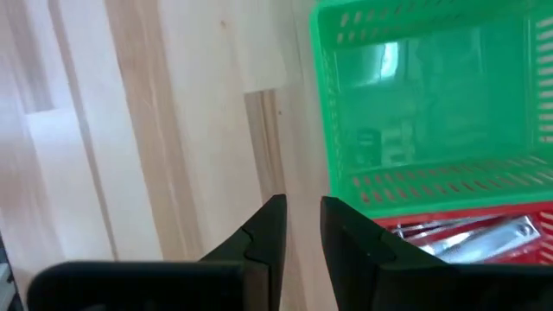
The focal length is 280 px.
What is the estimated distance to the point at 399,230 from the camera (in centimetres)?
20.2

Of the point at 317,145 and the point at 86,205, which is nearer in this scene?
the point at 317,145

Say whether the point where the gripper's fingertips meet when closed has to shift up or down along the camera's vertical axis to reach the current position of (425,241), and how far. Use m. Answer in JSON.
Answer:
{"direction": "down", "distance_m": 0.043}

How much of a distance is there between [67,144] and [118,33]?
0.318 ft

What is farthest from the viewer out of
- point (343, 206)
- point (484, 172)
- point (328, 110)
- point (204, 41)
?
point (204, 41)

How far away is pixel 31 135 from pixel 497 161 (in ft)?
1.13

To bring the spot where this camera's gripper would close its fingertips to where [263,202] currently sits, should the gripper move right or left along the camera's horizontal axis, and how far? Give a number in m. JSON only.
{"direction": "left", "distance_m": 0.021}

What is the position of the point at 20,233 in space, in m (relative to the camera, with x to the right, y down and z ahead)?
(-0.220, 0.066, 0.239)

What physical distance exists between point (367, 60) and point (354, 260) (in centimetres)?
15.4

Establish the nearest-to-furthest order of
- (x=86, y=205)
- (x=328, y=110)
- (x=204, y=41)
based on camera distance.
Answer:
(x=328, y=110) < (x=204, y=41) < (x=86, y=205)

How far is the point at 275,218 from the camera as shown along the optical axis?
8.2cm

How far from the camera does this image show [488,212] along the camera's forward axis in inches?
5.64

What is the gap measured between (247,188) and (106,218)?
121 mm

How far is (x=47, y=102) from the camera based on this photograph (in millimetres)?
218

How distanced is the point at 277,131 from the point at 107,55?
0.14m

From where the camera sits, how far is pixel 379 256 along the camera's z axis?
0.06 m

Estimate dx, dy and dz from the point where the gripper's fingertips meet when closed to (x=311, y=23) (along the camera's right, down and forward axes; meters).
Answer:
(0.007, -0.084, 0.028)

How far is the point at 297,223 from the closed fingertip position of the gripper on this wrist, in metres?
0.11

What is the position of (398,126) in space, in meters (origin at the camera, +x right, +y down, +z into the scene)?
(0.085, -0.021, 0.194)

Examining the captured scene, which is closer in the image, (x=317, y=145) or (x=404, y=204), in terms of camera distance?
(x=404, y=204)

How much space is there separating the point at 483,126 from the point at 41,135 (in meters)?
0.33

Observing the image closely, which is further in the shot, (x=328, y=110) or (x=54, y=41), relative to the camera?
(x=54, y=41)

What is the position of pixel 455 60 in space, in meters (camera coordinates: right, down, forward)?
(0.118, -0.064, 0.183)

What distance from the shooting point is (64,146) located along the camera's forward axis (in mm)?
222

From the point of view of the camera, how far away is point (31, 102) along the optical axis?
21.9 cm

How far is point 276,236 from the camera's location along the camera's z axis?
71mm

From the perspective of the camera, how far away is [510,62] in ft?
0.59
